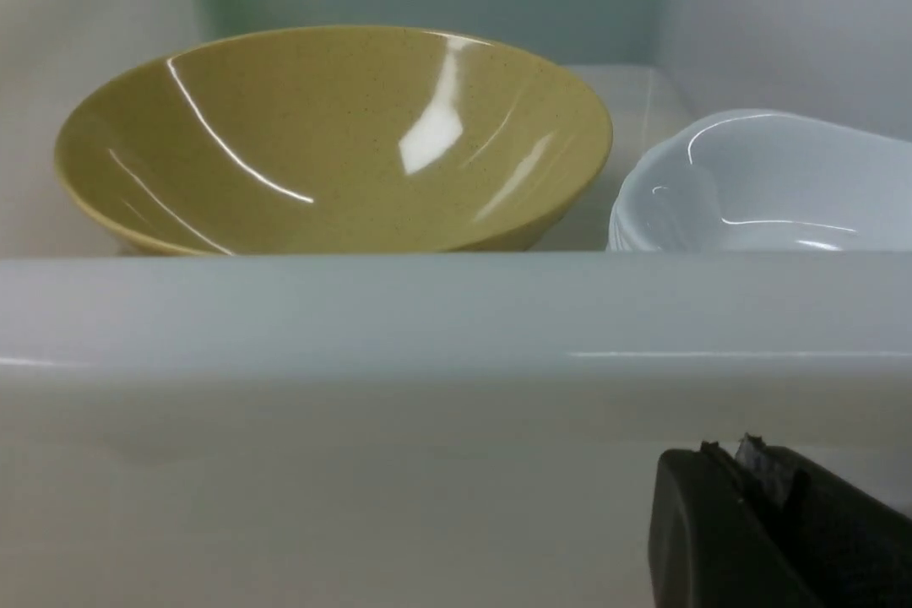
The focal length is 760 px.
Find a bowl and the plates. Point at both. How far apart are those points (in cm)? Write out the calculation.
Bowl: pixel (333, 143), depth ≈ 40.6 cm
Plates: pixel (789, 185), depth ≈ 27.3 cm
Gap across the image ≈ 18.6 cm
Depth gap = 40.6 - 27.3 = 13.3 cm
Distance = sqrt(gap across the image^2 + depth gap^2) = sqrt(18.6^2 + 13.3^2) = 22.9 cm
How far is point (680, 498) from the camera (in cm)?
10.2
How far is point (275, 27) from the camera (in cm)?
59.7
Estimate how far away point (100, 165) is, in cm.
30.9
